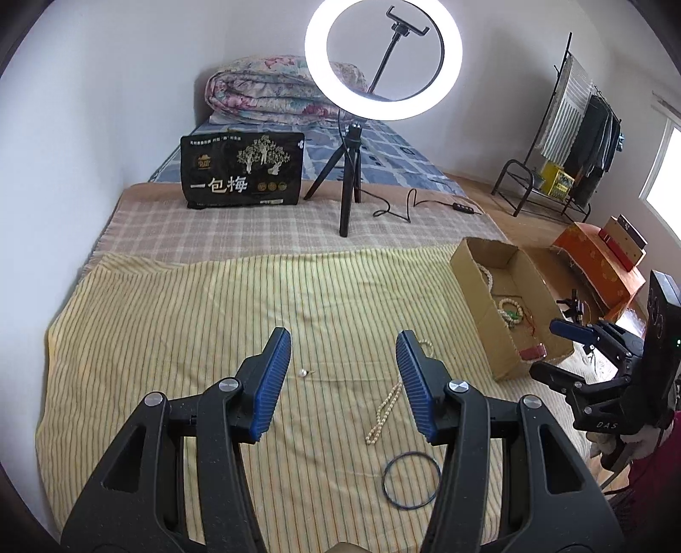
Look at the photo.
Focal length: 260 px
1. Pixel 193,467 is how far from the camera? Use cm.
Looks like 16.6 cm.
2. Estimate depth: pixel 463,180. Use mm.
Somewhere near 1893 mm.
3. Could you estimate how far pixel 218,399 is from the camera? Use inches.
2.6 in, roughly.
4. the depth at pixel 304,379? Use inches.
Approximately 10.5 in.
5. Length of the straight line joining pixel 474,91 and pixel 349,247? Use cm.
Straight line: 181.9 cm.
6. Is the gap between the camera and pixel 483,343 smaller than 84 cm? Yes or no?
yes
